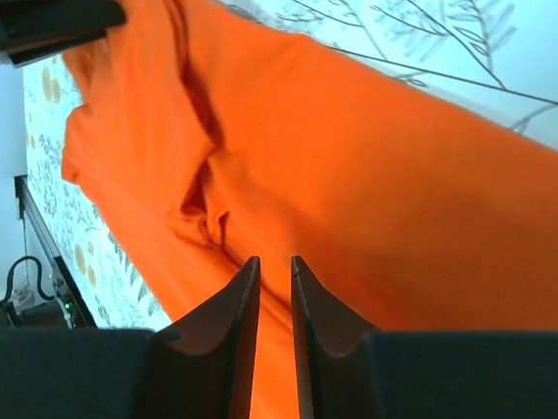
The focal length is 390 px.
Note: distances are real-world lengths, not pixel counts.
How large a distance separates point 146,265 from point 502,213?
26.1 centimetres

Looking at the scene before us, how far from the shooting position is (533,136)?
11.1 centimetres

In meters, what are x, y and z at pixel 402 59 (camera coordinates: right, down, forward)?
(0.044, -0.053, 0.136)

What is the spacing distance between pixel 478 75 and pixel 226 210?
0.138m

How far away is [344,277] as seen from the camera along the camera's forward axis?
0.551 ft

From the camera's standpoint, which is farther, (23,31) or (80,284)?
(80,284)

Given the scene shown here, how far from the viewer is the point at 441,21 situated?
125 mm

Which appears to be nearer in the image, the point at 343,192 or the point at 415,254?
the point at 415,254

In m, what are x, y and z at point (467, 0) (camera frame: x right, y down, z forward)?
(0.058, -0.065, 0.119)

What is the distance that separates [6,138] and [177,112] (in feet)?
1.846

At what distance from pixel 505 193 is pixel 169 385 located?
4.50 inches

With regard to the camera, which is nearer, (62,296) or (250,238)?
(250,238)

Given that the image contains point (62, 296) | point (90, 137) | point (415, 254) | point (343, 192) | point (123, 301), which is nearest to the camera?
point (415, 254)

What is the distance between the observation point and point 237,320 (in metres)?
0.084

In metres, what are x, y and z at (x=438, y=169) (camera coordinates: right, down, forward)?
(0.055, -0.014, 0.132)

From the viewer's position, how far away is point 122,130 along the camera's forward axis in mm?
293

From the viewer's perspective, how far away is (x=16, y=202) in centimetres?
69.8

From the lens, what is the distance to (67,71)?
0.404 meters

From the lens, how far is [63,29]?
24.5 centimetres

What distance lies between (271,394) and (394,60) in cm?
17.4

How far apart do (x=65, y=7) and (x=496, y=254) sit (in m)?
0.280

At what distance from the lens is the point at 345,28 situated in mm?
152

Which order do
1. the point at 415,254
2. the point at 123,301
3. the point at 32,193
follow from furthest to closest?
the point at 32,193
the point at 123,301
the point at 415,254
